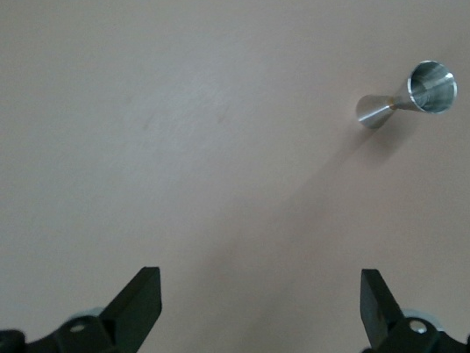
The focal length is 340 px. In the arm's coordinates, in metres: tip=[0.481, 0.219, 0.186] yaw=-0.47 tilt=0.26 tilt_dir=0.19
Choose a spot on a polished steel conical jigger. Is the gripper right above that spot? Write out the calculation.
Polished steel conical jigger: at (430, 90)
Where the gripper would land: (235, 219)
Error right in the picture ≈ 0.183 m
Error up in the picture ≈ 0.125 m
Picture right, in the arm's axes = (cos(yaw), sin(yaw)) = (cos(-0.47), sin(-0.47)) = (0.892, -0.453)
Picture up, in the arm's axes = (-sin(yaw), cos(yaw)) = (0.453, 0.892)
Move = error right × picture right + error up × picture up = 0.183 × (0.892, -0.453) + 0.125 × (0.453, 0.892) = (0.220, 0.029) m
Target = tip + move = (0.481, 0.219) + (0.220, 0.029) = (0.701, 0.248) m
Length of the move = √(0.220² + 0.029²) = 0.222 m
Lined up (within 0.02 m)? 0.222 ≥ 0.02, so no
